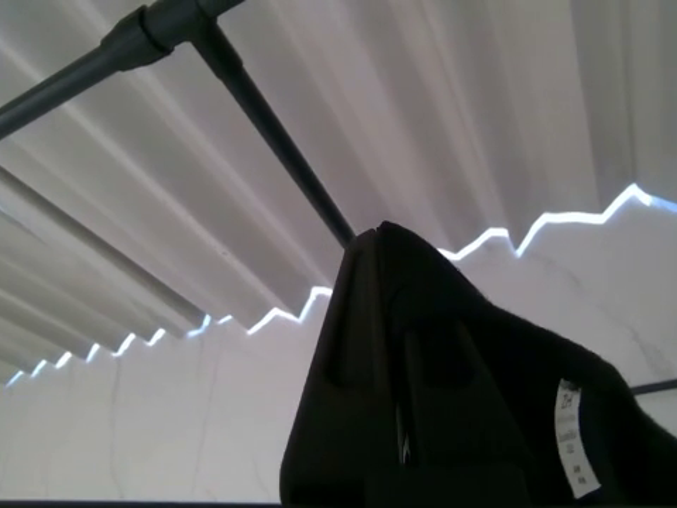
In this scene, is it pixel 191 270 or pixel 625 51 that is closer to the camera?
pixel 625 51

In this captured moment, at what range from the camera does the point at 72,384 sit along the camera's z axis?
189.7cm

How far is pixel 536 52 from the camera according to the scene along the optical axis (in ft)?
3.057

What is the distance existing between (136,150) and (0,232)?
589 millimetres

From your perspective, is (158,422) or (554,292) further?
(158,422)

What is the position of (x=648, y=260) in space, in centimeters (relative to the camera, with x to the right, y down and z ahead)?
(79.8, 1.6, 117.0)

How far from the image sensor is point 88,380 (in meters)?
1.865

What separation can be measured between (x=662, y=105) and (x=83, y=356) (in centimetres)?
216.9

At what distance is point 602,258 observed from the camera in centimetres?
122.6

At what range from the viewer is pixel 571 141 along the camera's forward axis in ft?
3.652

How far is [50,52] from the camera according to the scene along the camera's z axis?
2.975 ft

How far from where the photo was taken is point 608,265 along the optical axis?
1208 mm

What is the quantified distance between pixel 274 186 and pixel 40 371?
5.184 feet

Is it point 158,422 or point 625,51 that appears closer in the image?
point 625,51

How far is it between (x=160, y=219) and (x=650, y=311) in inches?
51.11

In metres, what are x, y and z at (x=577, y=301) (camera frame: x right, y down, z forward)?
(0.626, 0.123, 1.192)

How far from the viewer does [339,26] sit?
34.49 inches

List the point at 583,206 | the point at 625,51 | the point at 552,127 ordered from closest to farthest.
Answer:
1. the point at 625,51
2. the point at 552,127
3. the point at 583,206

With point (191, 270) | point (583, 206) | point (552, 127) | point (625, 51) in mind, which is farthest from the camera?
point (191, 270)

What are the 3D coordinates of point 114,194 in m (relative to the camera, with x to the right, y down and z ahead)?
(-0.590, -0.159, 1.218)

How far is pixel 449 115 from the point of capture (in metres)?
1.045

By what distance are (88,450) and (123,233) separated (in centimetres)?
87.8

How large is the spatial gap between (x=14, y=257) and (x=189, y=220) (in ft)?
2.008
